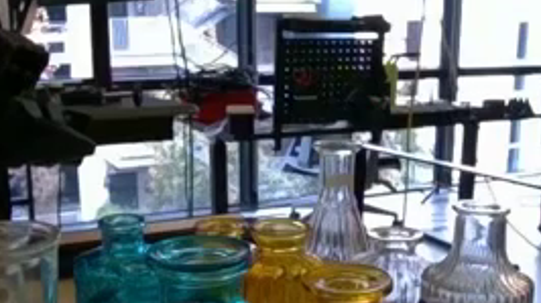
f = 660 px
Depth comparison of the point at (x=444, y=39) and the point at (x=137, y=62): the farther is the point at (x=444, y=39).
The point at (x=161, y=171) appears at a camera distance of 3.29 metres.
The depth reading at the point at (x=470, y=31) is 4.28 metres.
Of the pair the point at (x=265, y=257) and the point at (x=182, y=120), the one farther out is the point at (x=182, y=120).
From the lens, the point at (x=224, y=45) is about 3.69 metres away.
